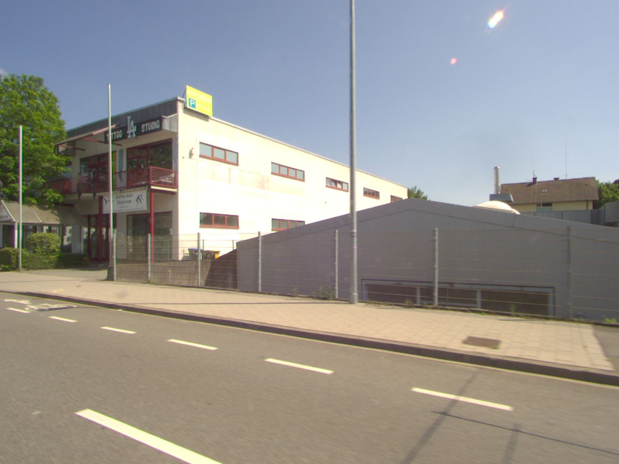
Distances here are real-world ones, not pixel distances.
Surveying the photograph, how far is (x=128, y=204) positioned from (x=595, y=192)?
62.4 meters

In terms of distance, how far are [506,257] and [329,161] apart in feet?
81.9

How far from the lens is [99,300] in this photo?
33.6ft

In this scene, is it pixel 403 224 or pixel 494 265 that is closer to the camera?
pixel 494 265

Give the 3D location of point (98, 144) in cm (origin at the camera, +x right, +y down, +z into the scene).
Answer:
(-1395, -552, 2655)

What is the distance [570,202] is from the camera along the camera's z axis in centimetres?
5715

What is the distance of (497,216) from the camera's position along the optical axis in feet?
40.7

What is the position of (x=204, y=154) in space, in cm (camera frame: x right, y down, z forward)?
(-623, -442, 2360)

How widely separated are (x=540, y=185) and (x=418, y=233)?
6019 cm

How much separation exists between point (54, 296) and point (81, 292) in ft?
2.47

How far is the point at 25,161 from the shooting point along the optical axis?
23.6 m

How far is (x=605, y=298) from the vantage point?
10.8m

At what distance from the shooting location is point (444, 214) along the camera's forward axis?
523 inches

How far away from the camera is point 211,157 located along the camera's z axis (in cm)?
2411

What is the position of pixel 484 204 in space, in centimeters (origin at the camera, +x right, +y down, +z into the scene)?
(688, -106, 1538)

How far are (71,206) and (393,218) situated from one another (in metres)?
20.7

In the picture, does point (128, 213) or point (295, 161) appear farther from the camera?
point (295, 161)

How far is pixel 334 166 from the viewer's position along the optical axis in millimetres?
36544

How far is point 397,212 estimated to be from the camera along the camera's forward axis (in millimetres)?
14213

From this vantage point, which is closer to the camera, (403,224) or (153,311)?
(153,311)

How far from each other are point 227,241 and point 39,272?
9891 mm

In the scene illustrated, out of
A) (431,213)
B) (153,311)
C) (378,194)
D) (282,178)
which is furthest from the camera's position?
(378,194)

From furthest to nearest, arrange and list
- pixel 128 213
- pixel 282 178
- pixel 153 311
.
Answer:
pixel 282 178 > pixel 128 213 > pixel 153 311
